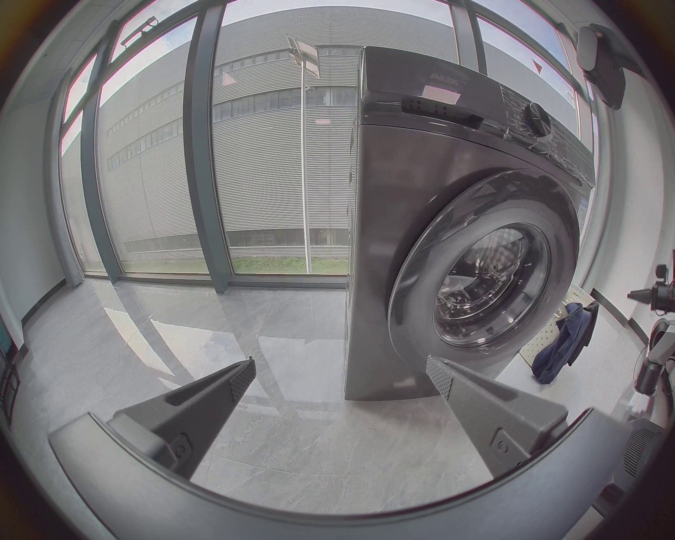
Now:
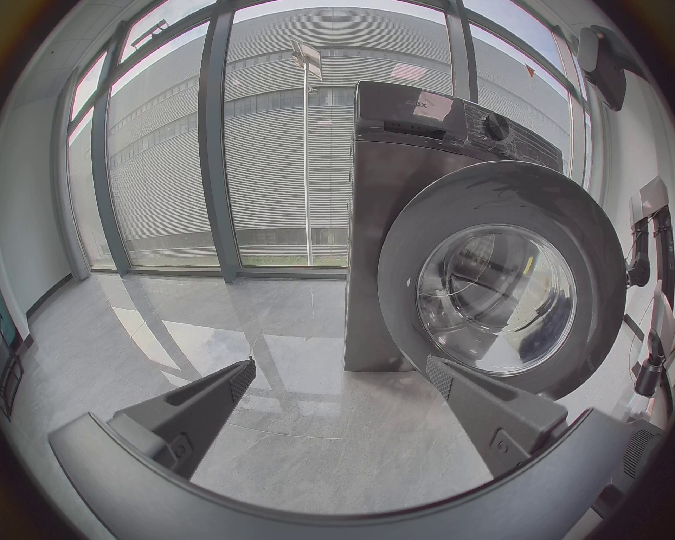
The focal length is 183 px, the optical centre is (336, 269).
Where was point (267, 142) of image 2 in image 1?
[258, 140]
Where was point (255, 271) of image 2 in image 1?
[248, 280]
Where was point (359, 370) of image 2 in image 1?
[362, 399]
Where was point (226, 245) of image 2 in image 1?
[215, 251]
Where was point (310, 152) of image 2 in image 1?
[308, 151]
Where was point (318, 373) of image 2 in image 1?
[315, 401]
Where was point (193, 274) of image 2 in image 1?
[183, 282]
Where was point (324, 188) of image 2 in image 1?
[323, 188]
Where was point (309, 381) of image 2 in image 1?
[306, 411]
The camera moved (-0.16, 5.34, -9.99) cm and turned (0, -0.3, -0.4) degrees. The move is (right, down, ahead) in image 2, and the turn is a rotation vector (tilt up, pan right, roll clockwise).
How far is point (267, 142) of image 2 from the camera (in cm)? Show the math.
Match in image 1: (258, 140)
Lens distortion: too large to triangulate
Depth ≈ 89.6 cm
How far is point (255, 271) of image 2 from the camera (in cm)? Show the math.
Match in image 1: (248, 280)
Lens distortion: small
Corrected for the turn = (248, 280) rotated by (0, 0.3, 0.4) degrees = (249, 279)
Shift in y = 279 − 271 = 8 px, too small to triangulate
Depth ≈ 123.0 cm
